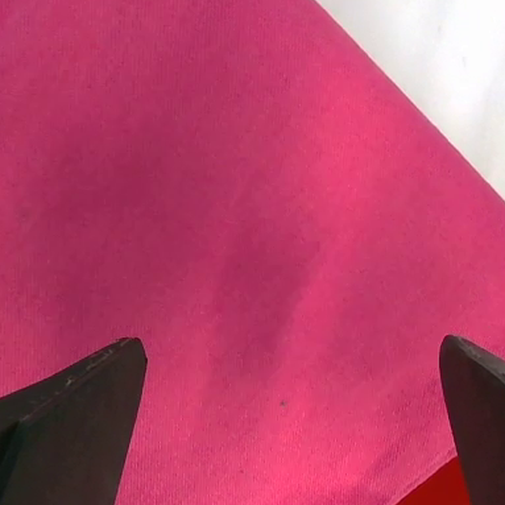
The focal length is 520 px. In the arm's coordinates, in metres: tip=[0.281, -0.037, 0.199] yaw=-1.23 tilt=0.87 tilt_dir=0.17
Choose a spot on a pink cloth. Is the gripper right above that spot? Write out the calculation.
Pink cloth: at (157, 154)
Spot straight below the gripper: (261, 328)
Error right in the picture ≈ -0.039 m
Error up in the picture ≈ 0.066 m
Picture right, in the arm's axes = (cos(yaw), sin(yaw)) = (cos(-1.23), sin(-1.23)) = (0.334, -0.942)
Picture up, in the arm's axes = (-sin(yaw), cos(yaw)) = (0.942, 0.334)
Move = error right · picture right + error up · picture up = -0.039 · (0.334, -0.942) + 0.066 · (0.942, 0.334) = (0.049, 0.059) m
Target = tip + move = (0.281, -0.037) + (0.049, 0.059) = (0.330, 0.022) m
Length of the move = √(0.049² + 0.059²) = 0.077 m
Lined up (within 0.02 m)? 0.077 ≥ 0.02, so no
